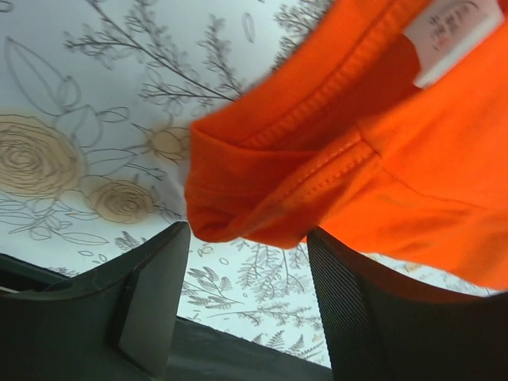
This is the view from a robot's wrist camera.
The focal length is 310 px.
Input: fingertips to the orange cloth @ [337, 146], forward component along the gripper's axis only?
Output: 1.4 centimeters.
Input: How far left or right of the fingertips is the small white label?
[A] 6.5 centimeters to the left [B] 6.5 centimeters to the right
Output: B
Input: Estimate how far the orange cloth sits to the left or right of the gripper tips.
[A] 3.8 centimeters to the left [B] 3.8 centimeters to the right
Output: B
Input: how far forward along the gripper's axis is the small white label relative to the finger tips
[A] 2.0 centimeters [B] 0.5 centimeters [C] 1.0 centimeters
Output: A
